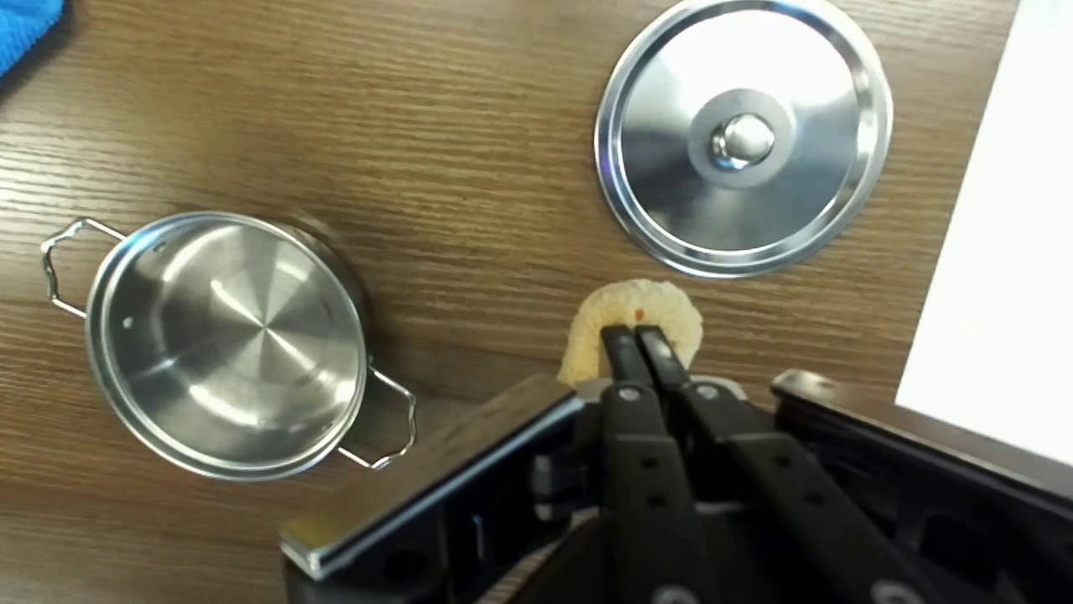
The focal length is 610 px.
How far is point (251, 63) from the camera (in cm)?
22.9
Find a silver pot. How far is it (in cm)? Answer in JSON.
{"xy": [225, 313], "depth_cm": 24.5}
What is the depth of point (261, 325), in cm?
24.6
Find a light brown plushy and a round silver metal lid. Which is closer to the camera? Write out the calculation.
Light brown plushy: pixel (634, 303), depth ≈ 18.0 cm
Round silver metal lid: pixel (747, 114), depth ≈ 22.0 cm
Comparison: 18.0 < 22.0
Closer to the camera: light brown plushy
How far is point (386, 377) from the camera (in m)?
0.254
